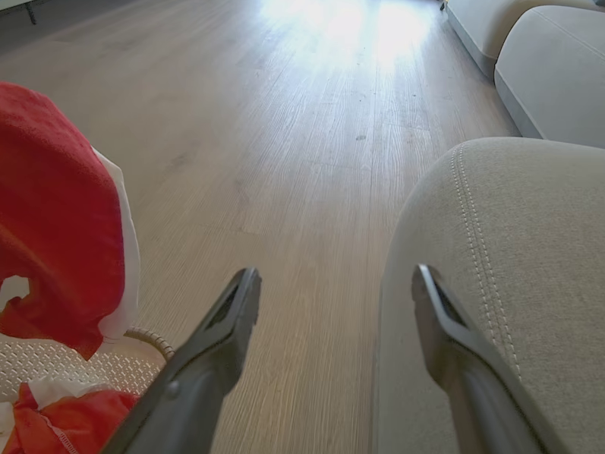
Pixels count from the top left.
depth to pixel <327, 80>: 4ft
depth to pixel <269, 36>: 5ft
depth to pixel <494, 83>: 5ft
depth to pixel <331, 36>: 6ft
